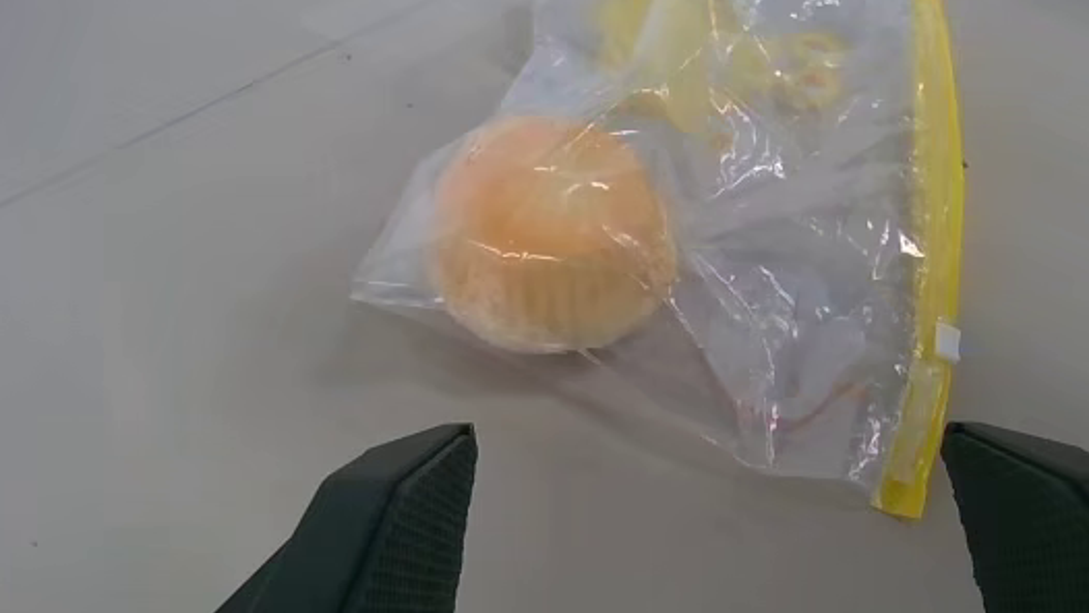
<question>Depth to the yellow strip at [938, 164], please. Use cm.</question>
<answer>~21.6 centimeters</answer>
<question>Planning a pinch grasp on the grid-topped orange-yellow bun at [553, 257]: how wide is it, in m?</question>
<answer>~0.052 meters</answer>
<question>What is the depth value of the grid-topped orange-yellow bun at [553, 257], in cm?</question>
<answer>~18.1 centimeters</answer>
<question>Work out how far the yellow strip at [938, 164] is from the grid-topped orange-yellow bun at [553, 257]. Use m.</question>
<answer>~0.109 meters</answer>
